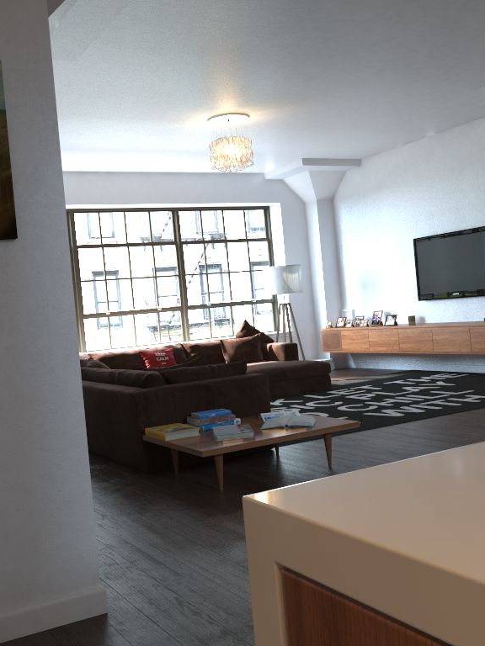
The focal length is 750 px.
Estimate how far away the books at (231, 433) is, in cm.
454.2
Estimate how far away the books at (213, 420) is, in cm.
493.1
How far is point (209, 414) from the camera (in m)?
4.917
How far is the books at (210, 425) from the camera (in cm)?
493.0
